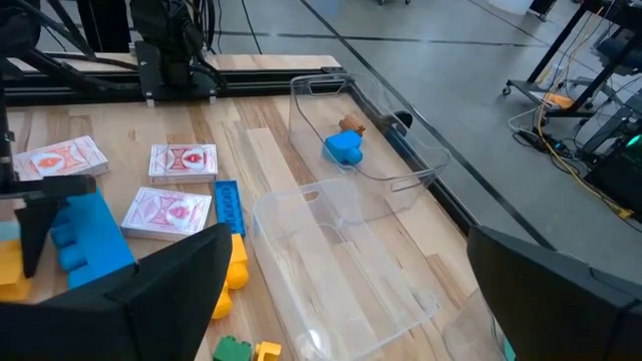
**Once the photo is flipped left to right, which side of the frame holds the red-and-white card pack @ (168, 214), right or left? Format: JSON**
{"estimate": "right"}

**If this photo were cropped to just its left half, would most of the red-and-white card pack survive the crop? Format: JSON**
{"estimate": "yes"}

